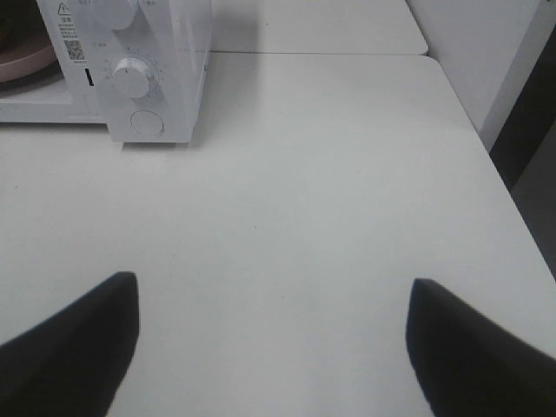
(1) Given the spot at pixel x=94, y=304 and the spot at pixel x=131, y=159, return the one closer to the camera.
Solution: the spot at pixel x=94, y=304
(2) At what distance from the camera does the spot at pixel x=305, y=60 appear? Give it in meters. No need to be exact.
Solution: 0.68 metres
(3) Next, the distance between the spot at pixel x=84, y=46 and the spot at pixel x=131, y=159. Give it in meters. No need to be exact.
Solution: 0.14 metres
(4) The spot at pixel x=385, y=307 closer than 0.3 metres to the lens? Return a boolean.
Solution: false
(5) How far off is the spot at pixel x=433, y=399 from whoever took this picture? Give it in meters. No need to be exact.
Solution: 0.11 metres
